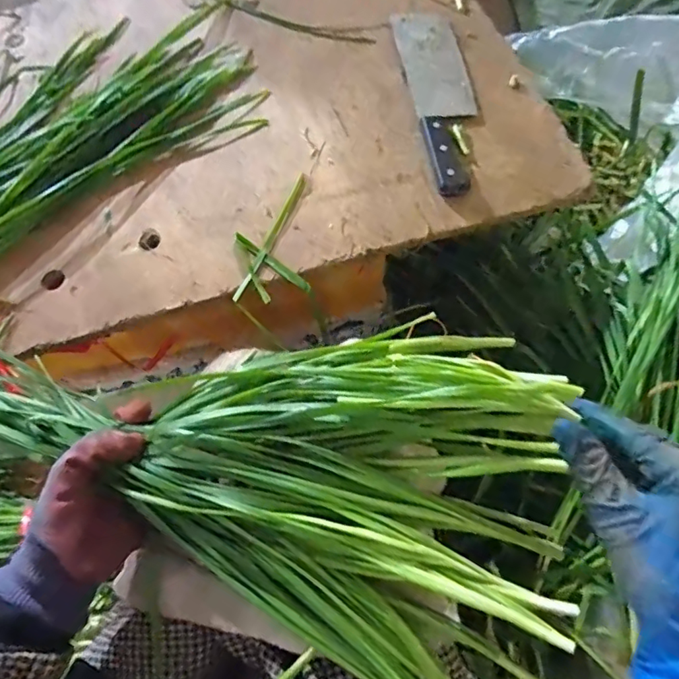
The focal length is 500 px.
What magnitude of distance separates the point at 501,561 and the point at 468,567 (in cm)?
23.4

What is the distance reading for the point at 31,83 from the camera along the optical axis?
1.923 ft

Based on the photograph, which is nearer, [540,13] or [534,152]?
[534,152]

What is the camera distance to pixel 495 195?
502 mm

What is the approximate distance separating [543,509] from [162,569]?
13.85 inches

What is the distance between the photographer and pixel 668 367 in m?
0.456

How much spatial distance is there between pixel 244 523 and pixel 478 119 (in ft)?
1.532

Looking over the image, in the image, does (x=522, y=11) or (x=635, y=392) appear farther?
(x=522, y=11)

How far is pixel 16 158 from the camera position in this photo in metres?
0.510

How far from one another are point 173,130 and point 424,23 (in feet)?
1.067

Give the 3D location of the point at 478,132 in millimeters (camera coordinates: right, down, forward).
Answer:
(148, -220, 537)

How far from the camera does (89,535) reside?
340mm

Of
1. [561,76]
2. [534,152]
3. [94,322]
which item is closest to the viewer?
[94,322]

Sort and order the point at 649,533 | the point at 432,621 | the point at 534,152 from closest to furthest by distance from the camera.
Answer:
the point at 649,533 → the point at 432,621 → the point at 534,152

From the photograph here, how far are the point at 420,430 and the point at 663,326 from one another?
27.8cm

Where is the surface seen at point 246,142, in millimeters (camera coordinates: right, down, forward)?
(-101, -214, 542)

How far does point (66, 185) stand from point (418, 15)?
454 mm

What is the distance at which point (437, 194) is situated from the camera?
50.1 centimetres

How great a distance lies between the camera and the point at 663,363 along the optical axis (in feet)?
1.505

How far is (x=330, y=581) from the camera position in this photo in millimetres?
329

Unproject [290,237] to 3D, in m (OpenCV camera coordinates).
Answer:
(-0.048, -0.101, 0.493)

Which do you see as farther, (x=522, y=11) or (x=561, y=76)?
(x=522, y=11)

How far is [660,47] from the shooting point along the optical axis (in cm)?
68.4
